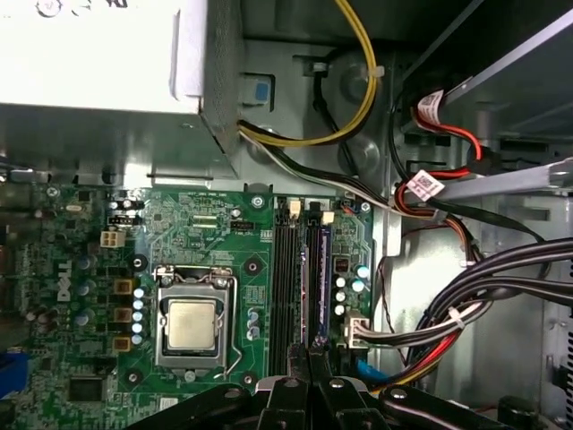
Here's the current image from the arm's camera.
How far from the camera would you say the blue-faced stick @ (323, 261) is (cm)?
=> around 22.1 cm
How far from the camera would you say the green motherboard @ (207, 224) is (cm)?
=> around 23.4 cm
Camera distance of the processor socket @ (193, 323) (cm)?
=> around 22.7 cm
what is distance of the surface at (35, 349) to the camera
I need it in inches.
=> around 8.9 in
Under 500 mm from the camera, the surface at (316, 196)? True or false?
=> true
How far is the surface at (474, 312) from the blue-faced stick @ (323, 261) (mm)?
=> around 87 mm
